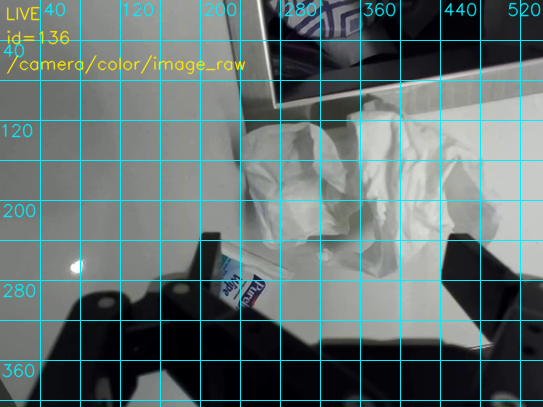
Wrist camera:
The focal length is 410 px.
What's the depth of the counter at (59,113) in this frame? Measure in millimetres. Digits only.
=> 214
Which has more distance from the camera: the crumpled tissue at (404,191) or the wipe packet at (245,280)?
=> wipe packet
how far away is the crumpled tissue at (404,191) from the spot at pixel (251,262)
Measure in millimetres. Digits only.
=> 103
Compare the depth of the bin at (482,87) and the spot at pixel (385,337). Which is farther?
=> spot at pixel (385,337)
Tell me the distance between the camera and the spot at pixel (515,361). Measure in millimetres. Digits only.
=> 82
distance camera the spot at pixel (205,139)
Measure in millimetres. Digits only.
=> 227
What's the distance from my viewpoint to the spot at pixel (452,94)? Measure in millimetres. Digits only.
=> 230
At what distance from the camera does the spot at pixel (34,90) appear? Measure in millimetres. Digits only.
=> 208
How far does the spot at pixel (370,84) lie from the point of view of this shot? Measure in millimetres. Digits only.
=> 232
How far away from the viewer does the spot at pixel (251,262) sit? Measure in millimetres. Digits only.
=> 260
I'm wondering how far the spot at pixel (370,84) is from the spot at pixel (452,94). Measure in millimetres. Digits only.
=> 44
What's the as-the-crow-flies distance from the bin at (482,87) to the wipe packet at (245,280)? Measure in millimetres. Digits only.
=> 176
